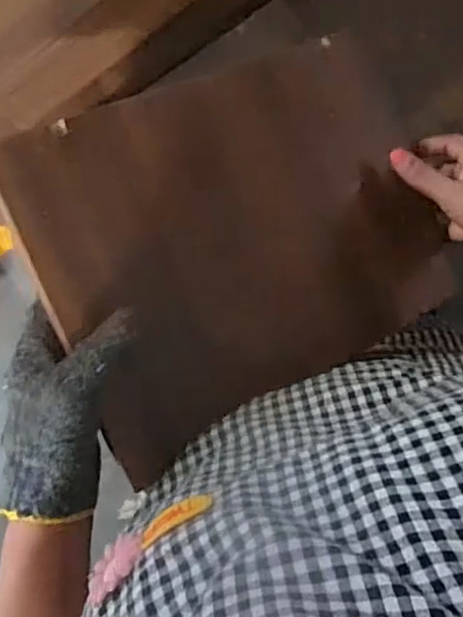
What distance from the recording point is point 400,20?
650 millimetres

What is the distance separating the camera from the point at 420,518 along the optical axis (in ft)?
0.896

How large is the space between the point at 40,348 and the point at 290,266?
8.17 inches

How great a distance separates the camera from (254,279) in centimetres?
51.0

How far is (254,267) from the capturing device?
51.0 centimetres

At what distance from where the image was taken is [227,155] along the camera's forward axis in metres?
0.491

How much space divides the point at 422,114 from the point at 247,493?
1.478ft

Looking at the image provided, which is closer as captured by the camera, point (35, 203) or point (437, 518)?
point (437, 518)

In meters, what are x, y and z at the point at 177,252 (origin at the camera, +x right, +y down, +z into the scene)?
(-0.038, -0.040, 0.473)

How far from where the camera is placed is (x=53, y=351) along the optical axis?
1.362 ft

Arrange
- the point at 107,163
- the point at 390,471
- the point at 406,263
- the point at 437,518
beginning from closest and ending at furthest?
the point at 437,518 → the point at 390,471 → the point at 107,163 → the point at 406,263

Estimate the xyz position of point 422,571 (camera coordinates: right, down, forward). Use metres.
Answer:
(0.073, 0.100, 0.257)

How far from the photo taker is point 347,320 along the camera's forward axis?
54.9 cm

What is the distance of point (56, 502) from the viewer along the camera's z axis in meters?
0.394

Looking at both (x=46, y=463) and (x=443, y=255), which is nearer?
(x=46, y=463)

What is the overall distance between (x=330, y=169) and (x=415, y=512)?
324 millimetres

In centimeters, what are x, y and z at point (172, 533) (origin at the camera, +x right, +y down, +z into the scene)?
(-2.8, 10.7, 32.0)

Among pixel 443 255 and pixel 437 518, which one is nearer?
pixel 437 518

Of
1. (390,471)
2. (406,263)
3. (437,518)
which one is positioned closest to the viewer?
(437,518)

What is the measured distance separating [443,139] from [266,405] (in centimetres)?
26.8

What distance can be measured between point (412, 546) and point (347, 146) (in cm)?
35.4

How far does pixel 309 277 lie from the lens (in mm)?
535

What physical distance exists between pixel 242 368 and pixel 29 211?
0.196 metres
